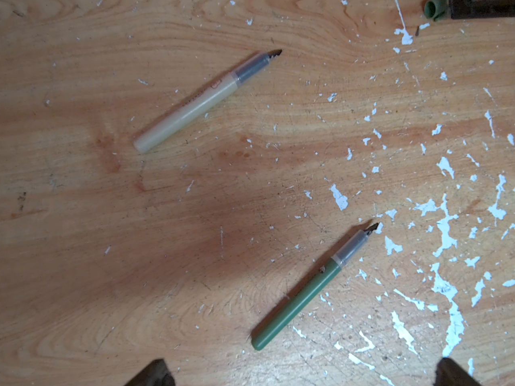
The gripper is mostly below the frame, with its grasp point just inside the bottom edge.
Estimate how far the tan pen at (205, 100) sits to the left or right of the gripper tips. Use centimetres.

Just about 6.4 centimeters left.

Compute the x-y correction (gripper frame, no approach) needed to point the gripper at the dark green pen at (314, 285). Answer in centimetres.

You'd move 1.2 centimeters right and 4.0 centimeters down.

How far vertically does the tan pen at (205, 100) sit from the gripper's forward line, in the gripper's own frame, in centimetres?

About 7.3 centimeters up.

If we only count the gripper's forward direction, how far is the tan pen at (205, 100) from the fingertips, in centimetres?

The tan pen at (205, 100): 14.0 centimeters.

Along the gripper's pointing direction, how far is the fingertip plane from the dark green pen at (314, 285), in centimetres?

Roughly 9.2 centimeters.

